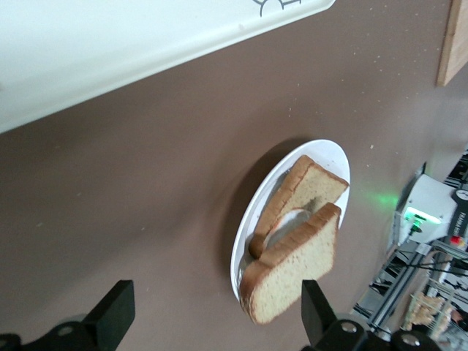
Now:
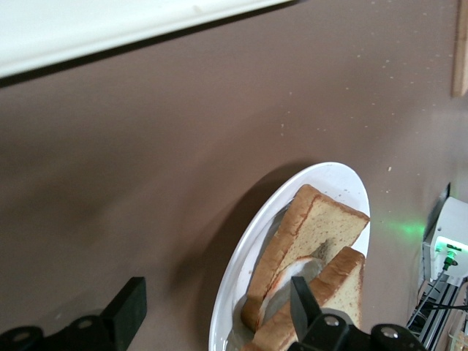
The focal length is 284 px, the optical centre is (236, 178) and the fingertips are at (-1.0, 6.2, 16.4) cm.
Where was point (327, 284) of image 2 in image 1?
[313, 226]
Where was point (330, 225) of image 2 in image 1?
[319, 186]
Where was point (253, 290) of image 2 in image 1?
[259, 229]
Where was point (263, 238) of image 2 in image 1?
[269, 192]
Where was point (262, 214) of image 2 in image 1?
[271, 175]
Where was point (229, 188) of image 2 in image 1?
[249, 154]
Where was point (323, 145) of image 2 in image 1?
[319, 125]
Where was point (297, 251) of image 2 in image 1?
[293, 203]
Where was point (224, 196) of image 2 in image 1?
[245, 160]
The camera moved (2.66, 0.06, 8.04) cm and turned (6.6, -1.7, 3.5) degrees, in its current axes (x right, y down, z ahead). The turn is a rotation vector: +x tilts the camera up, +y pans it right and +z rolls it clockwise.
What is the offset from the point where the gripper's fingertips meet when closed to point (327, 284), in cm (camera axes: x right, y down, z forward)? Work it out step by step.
In image 1: (313, 226)
Lens distortion: small
Without the rotation = (313, 226) rotated by (-6.6, 1.7, -3.5) degrees = (328, 256)
Shift in y = 256 - 284 = -28 px
Pixels from centre = 256 - 178 = 78 px
Depth = (focal length * move down - pixels from centre * move ahead) / shift = (284 * 0.06 - 78 * 8.04) / (-28) = (17.04 - 627.12) / (-28) = -610.08 / (-28) = 21.8 cm
Right of the camera = (x - centre x) * depth / focal length = (327 - 236) * 21.8 / 284 = 7.0 cm
Down from the camera = (y - centre y) * depth / focal length = (284 - 178) * 21.8 / 284 = 8.1 cm
Offset = (right, down, depth) - fingertips = (7.0, 8.1, 21.8) - (-1.0, 6.2, 16.4) = (8.0, 1.9, 5.4) cm
Would closing now pinch that exact spot? no
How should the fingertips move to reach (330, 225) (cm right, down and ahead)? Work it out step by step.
In image 1: (319, 186)
Lens distortion: small
Without the rotation = (319, 186) rotated by (-6.6, 1.7, -3.5) degrees = (330, 214)
Shift in y = 214 - 225 = -11 px
Pixels from centre = 214 - 178 = 36 px
Depth = (focal length * move down - pixels from centre * move ahead) / shift = (284 * 0.06 - 36 * 8.04) / (-11) = (17.04 - 289.44) / (-11) = -272.4 / (-11) = 24.8 cm
Right of the camera = (x - centre x) * depth / focal length = (330 - 236) * 24.8 / 284 = 8.2 cm
Down from the camera = (y - centre y) * depth / focal length = (225 - 178) * 24.8 / 284 = 4.1 cm
Offset = (right, down, depth) - fingertips = (8.2, 4.1, 24.8) - (-1.0, 6.2, 16.4) = (9.2, -2.1, 8.4) cm
Would closing now pinch that exact spot? no
